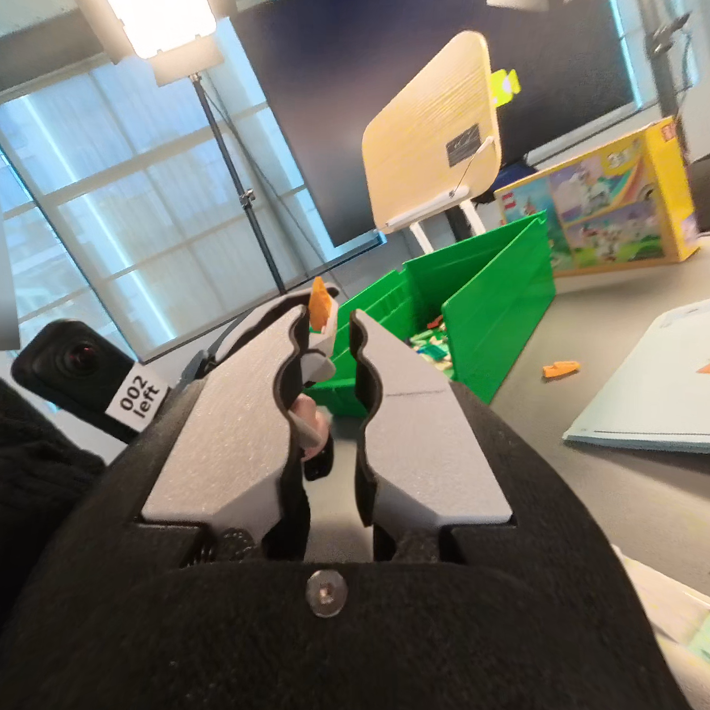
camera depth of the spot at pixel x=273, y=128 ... 2.8 m
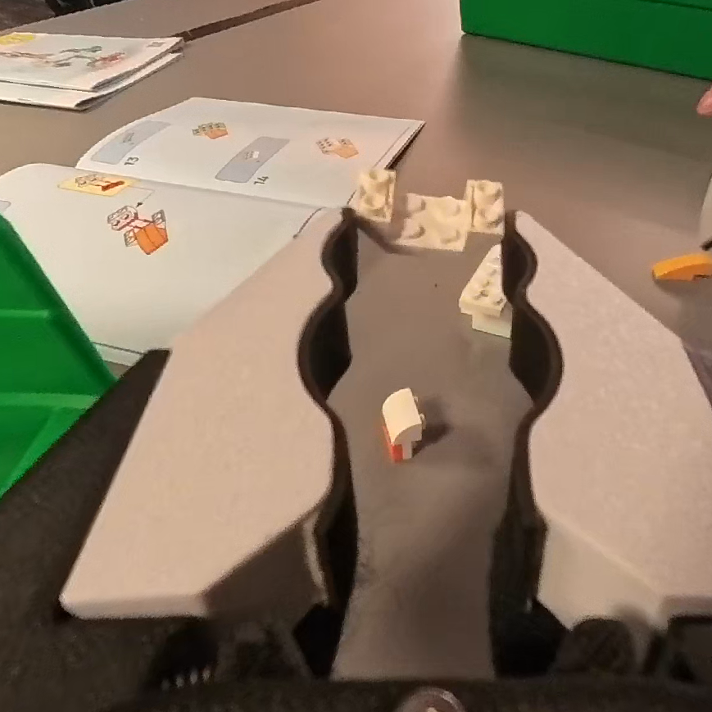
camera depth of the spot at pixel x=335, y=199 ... 0.3 m
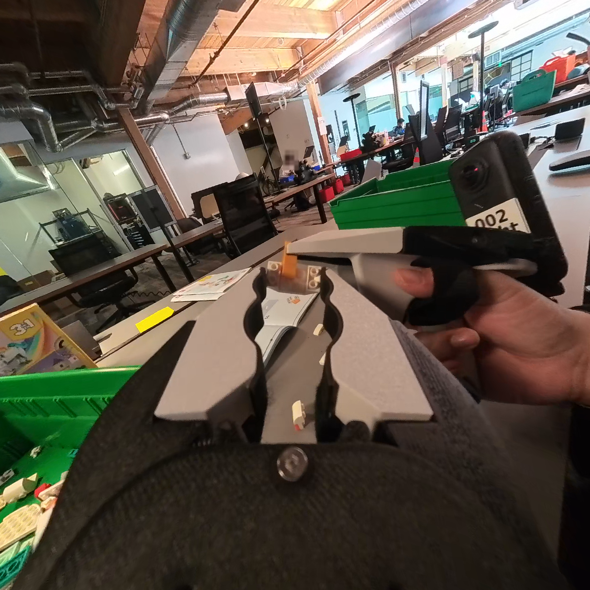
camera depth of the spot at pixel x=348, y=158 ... 4.4 m
